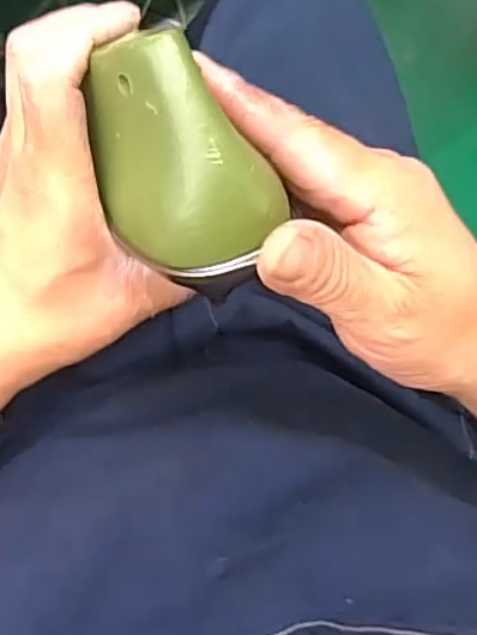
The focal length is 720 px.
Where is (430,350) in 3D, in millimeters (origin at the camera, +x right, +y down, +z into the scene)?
(64, 10, 251)

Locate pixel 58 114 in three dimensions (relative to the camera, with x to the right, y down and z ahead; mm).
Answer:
(-63, -71, 239)

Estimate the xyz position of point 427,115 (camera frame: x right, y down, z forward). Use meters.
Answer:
(0.307, -0.332, 1.152)

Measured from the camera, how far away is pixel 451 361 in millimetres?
258

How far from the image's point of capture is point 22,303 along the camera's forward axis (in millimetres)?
266

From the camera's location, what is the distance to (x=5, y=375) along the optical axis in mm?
277

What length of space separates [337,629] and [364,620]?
10 mm

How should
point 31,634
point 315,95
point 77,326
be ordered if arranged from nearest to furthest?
point 31,634 < point 77,326 < point 315,95

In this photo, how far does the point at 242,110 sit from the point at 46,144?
7.0 centimetres

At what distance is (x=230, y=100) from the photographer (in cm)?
23.9

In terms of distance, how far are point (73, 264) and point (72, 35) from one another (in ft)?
0.271

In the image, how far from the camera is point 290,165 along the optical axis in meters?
0.244

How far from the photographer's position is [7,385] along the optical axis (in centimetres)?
28.0

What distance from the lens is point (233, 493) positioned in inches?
10.89

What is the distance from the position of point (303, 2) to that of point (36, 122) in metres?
0.309

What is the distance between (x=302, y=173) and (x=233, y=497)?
121mm

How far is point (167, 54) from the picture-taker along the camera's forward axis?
8.31 inches

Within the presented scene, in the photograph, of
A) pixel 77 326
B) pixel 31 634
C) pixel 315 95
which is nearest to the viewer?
pixel 31 634

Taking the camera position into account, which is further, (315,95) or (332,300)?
(315,95)

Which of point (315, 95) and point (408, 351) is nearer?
point (408, 351)

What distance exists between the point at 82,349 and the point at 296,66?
0.972 feet

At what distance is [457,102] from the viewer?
44.87 inches
